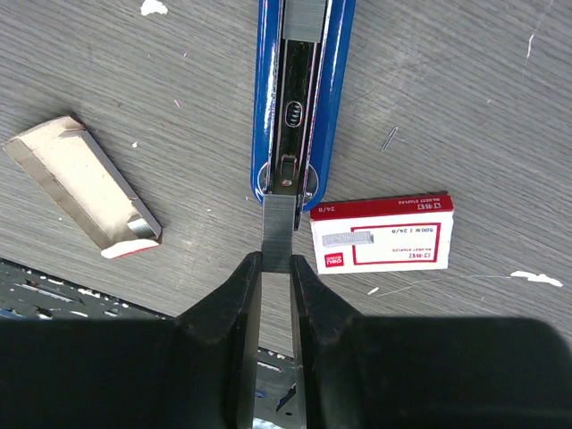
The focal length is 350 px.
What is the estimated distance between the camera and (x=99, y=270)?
232mm

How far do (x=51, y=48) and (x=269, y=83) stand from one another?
0.095m

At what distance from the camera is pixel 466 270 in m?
0.200

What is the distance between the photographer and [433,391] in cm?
3.0

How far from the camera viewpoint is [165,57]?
0.477 ft

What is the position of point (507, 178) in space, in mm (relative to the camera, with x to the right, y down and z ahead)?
(106, -19, 163)

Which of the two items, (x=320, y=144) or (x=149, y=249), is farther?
(x=149, y=249)

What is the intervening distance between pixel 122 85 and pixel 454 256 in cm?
18.9

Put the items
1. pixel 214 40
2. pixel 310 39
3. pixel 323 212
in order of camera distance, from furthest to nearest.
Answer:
pixel 323 212
pixel 214 40
pixel 310 39

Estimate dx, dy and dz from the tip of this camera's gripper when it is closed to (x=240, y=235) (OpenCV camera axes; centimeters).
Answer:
(-2.1, -0.8, 5.2)

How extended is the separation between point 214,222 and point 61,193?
0.085m

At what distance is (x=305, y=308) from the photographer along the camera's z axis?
86 millimetres

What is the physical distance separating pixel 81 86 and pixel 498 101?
0.180 m

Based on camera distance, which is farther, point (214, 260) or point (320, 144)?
point (214, 260)

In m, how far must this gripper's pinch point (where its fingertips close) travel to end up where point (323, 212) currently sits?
0.042

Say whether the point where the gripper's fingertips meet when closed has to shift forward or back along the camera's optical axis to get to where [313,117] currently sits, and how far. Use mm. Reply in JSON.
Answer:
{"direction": "back", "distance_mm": 24}

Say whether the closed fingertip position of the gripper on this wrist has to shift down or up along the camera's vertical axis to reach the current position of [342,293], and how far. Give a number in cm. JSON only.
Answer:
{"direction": "down", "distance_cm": 3.0}

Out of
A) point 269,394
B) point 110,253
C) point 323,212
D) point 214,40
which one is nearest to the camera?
point 214,40

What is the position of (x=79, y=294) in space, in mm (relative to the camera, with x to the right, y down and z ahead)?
(-145, 54, 250)

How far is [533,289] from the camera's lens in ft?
0.668

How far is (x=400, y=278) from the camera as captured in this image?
8.24 inches

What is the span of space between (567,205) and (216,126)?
172 millimetres

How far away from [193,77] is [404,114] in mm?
92

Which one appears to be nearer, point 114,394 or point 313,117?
point 114,394

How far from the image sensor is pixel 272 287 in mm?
225

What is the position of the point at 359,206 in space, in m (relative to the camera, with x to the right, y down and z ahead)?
(0.039, -0.006, 0.175)

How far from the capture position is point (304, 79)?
0.387 ft
